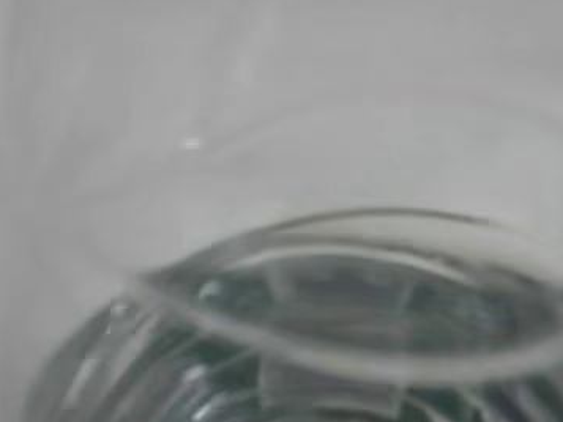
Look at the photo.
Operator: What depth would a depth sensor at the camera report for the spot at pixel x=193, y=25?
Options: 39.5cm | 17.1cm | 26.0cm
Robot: 39.5cm
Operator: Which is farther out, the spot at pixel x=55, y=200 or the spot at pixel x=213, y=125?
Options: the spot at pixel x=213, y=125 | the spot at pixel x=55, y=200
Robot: the spot at pixel x=213, y=125
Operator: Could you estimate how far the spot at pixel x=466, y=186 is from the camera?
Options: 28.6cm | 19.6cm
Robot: 28.6cm
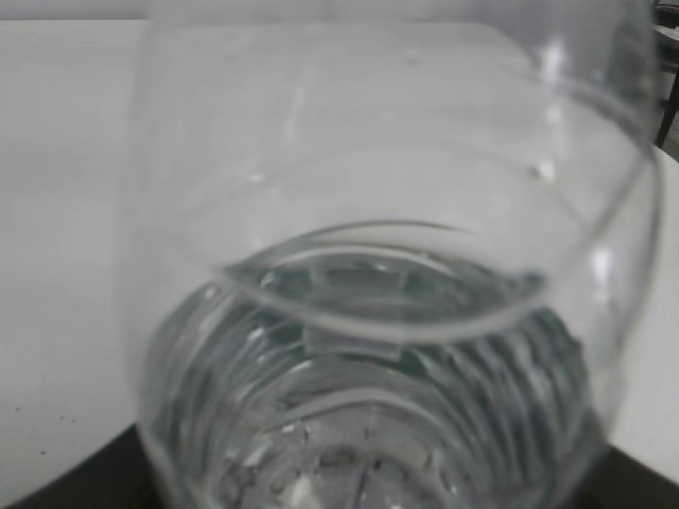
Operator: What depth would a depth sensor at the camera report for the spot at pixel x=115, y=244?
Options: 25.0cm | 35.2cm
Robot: 25.0cm
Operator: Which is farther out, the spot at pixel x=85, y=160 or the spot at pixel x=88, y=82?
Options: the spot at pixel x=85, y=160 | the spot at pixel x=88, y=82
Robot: the spot at pixel x=88, y=82
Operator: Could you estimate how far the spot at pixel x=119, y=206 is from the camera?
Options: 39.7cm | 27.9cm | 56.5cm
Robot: 27.9cm
